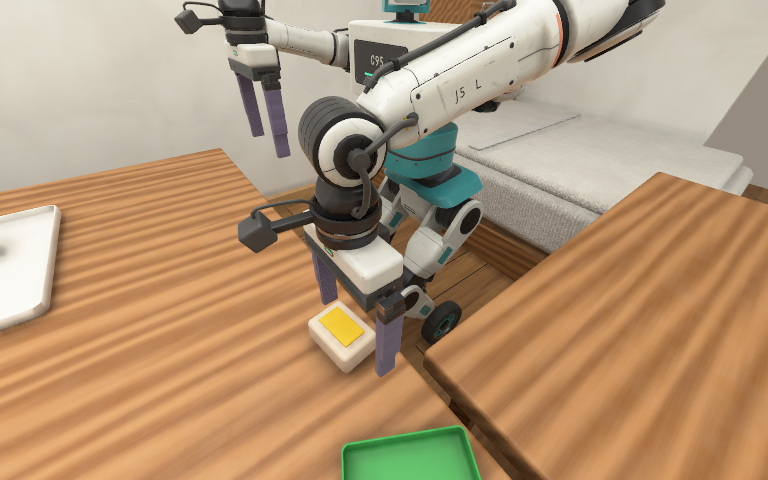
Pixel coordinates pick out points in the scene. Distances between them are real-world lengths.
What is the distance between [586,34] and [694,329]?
59.8 cm

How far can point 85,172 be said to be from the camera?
143.3 centimetres

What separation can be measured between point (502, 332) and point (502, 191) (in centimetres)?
112.9

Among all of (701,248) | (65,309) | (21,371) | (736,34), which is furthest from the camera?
(736,34)

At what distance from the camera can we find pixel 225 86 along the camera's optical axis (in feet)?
5.270

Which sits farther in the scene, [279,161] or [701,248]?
[279,161]

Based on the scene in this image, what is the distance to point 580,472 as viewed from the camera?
366 millimetres

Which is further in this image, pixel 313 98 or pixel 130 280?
pixel 313 98

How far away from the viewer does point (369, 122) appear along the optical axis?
0.216 m

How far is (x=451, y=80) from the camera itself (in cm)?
22.9

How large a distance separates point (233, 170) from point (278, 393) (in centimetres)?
81.5

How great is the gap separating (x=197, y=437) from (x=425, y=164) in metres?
0.693

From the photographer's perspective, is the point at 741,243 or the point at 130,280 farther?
the point at 741,243

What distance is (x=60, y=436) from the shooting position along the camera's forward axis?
0.383 m

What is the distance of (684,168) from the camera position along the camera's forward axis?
1.467 meters

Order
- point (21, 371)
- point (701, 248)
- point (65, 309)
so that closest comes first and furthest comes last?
point (21, 371), point (65, 309), point (701, 248)

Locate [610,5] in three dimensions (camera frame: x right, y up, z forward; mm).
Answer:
(192, 198, 248)

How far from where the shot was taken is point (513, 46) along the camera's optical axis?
23.4 centimetres

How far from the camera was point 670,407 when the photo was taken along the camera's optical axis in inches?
16.90

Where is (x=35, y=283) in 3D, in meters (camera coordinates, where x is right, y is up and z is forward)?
(-0.691, -0.086, 0.580)

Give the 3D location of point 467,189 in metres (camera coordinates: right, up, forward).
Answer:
(0.265, 0.160, 0.930)

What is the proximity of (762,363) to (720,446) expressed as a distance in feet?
0.707

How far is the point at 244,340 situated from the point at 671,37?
2685 millimetres
